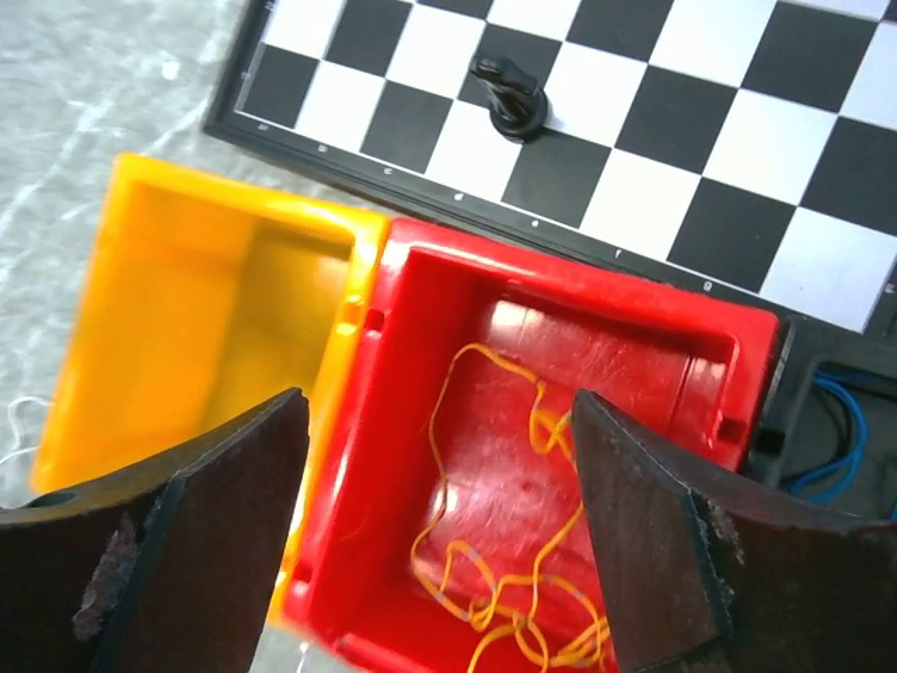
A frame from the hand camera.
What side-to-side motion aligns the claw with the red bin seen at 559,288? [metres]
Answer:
Roughly 0.036 metres to the right for the red bin seen at 559,288.
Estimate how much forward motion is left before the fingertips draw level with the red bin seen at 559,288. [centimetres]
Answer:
3.6 centimetres more.
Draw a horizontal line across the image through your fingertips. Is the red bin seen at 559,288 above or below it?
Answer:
In the image, the red bin seen at 559,288 is above the fingertips.
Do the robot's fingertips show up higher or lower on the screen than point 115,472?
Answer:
The robot's fingertips are higher in the image.
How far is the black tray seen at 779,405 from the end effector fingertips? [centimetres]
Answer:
roughly 9.2 centimetres
